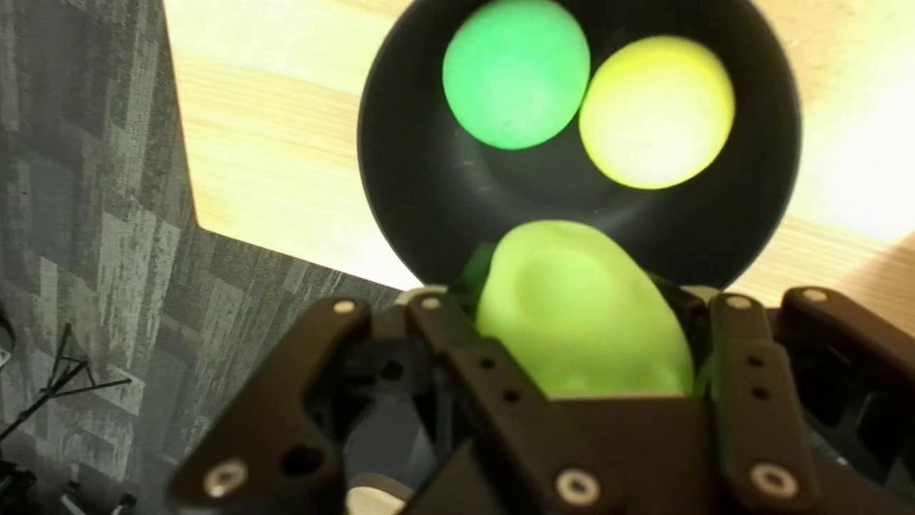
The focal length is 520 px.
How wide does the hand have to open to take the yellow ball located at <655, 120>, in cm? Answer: 5.5 cm.
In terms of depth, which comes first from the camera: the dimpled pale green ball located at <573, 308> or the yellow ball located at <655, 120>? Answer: The dimpled pale green ball.
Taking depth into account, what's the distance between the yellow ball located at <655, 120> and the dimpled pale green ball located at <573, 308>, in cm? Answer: 9.9 cm.
